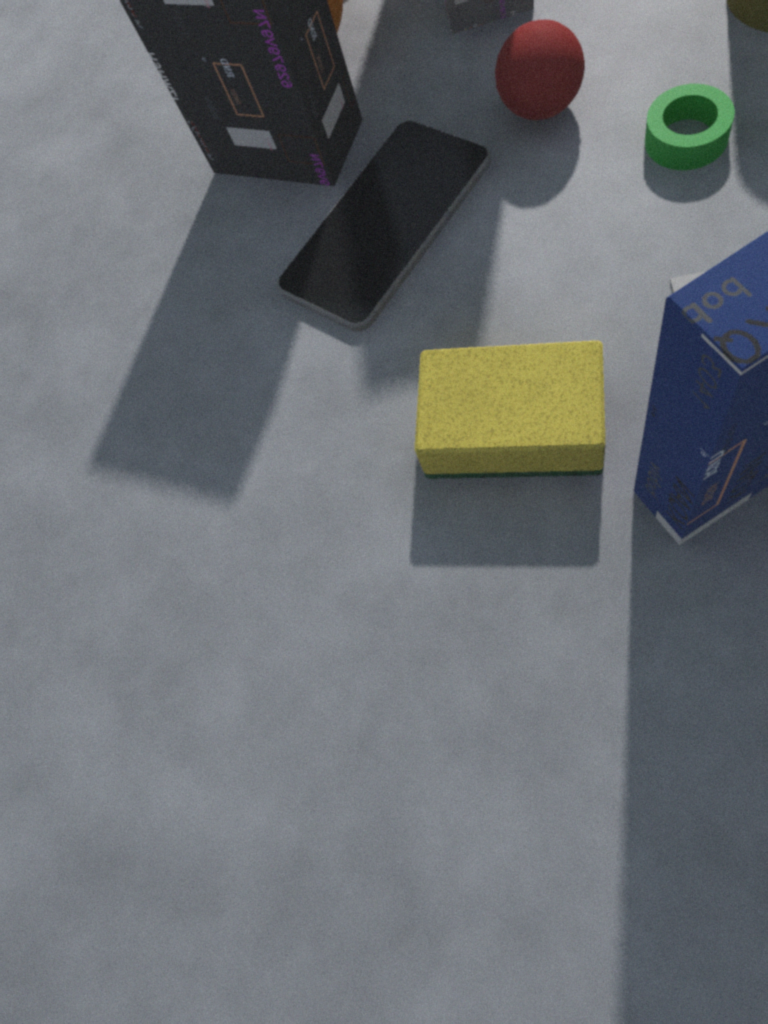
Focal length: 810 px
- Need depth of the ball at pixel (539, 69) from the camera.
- 493 millimeters
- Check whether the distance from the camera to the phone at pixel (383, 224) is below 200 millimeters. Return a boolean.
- False
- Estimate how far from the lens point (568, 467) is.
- 432 millimeters
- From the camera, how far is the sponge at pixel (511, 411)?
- 425 millimeters
